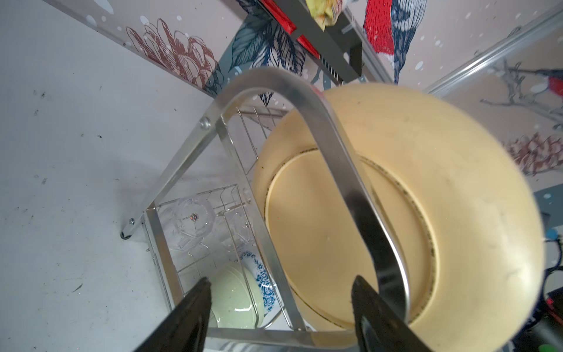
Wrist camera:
The spot at pixel (272, 24) and the spot at pixel (382, 322): which of them is farther from the lens?
1) the spot at pixel (272, 24)
2) the spot at pixel (382, 322)

1)

Out of the spot at pixel (474, 96) and the spot at pixel (383, 292), which is closer in?
1) the spot at pixel (383, 292)
2) the spot at pixel (474, 96)

1)

Can you tell me whether the spot at pixel (511, 81) or the spot at pixel (193, 278) is closer to the camera?
1) the spot at pixel (511, 81)
2) the spot at pixel (193, 278)

2)

In this picture, how far from the camera is the spot at pixel (77, 145)?
1) 23 inches
2) 14 inches

2)

Find the distance between the spot at pixel (382, 322) and the spot at pixel (383, 292). In inches, please.

1 inch

Measure how far the spot at pixel (474, 96) and the spot at pixel (193, 278) are from each other.
1) 38 inches
2) 65 inches

1)

